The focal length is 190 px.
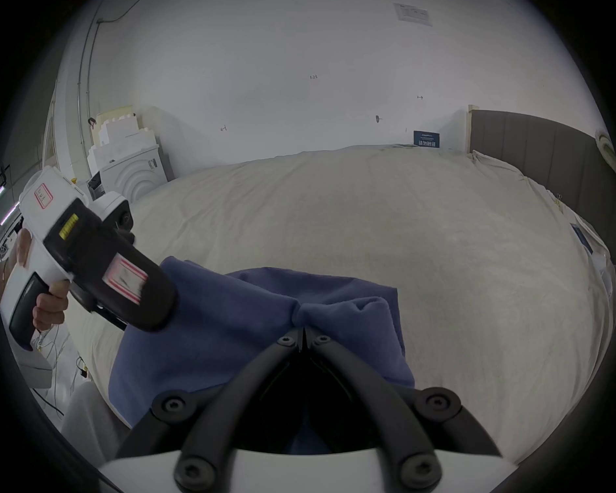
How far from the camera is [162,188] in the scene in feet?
2.674

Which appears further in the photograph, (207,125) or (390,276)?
(207,125)

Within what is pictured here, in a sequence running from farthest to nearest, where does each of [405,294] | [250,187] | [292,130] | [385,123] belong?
[292,130]
[385,123]
[250,187]
[405,294]

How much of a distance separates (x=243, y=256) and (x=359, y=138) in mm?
1040

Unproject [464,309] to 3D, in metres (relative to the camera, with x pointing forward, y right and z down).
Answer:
(0.123, 0.141, 0.057)

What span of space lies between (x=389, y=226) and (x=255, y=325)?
0.207 metres

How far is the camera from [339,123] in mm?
914

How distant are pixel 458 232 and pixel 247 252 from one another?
0.964 feet

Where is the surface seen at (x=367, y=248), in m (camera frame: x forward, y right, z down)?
(0.209, 0.068, 0.002)

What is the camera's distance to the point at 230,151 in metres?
1.111

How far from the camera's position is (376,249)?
206mm

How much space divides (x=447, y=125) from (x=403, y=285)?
1.230 metres

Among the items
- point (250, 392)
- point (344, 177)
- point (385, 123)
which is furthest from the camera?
point (385, 123)

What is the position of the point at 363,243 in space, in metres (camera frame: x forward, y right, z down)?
(0.219, 0.067, -0.004)

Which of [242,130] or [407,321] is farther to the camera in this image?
[242,130]

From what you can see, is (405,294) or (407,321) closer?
(407,321)

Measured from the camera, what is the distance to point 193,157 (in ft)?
3.819

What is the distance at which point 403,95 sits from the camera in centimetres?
73.5

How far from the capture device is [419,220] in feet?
0.795

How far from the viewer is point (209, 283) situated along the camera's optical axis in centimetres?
12.9

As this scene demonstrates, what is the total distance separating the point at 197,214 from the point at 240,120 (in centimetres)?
97.6

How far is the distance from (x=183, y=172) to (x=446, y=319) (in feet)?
5.753

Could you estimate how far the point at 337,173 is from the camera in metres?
0.458
